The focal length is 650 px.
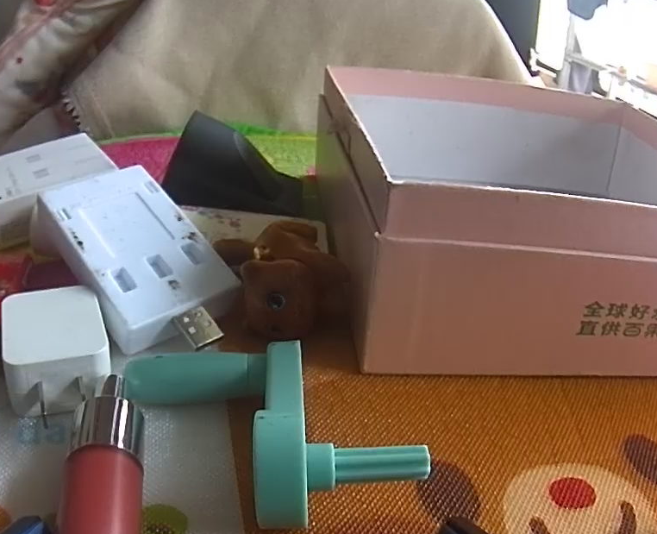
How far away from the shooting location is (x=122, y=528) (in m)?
0.132

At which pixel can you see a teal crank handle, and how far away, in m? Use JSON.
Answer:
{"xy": [283, 443], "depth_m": 0.145}

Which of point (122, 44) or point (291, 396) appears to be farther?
point (122, 44)

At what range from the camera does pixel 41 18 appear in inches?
18.19

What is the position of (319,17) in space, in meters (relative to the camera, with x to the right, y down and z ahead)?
(-0.002, -0.185, 0.455)

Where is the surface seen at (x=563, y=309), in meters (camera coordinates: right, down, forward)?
(0.081, 0.012, 0.213)

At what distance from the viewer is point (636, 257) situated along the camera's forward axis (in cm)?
20.7

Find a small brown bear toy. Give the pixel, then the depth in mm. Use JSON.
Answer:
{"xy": [290, 287], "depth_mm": 219}

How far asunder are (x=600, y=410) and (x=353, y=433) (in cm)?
9.2

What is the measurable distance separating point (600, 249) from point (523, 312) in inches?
1.36

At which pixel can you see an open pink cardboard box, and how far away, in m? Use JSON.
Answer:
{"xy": [584, 305], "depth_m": 0.213}

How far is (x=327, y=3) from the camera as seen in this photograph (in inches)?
17.76

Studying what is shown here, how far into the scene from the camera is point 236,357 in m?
0.194

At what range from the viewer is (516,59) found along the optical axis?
489mm

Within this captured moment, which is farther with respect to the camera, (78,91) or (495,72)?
(495,72)

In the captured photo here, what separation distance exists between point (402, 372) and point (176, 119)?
1.041ft

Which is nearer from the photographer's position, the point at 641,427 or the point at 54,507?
the point at 54,507

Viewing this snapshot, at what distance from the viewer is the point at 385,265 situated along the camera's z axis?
0.199 metres

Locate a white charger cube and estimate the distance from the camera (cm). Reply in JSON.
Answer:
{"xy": [54, 348], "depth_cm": 18.4}

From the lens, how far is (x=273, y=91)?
1.555ft

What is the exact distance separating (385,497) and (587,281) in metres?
0.101

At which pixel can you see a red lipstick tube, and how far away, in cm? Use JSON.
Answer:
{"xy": [101, 495], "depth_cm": 13.8}
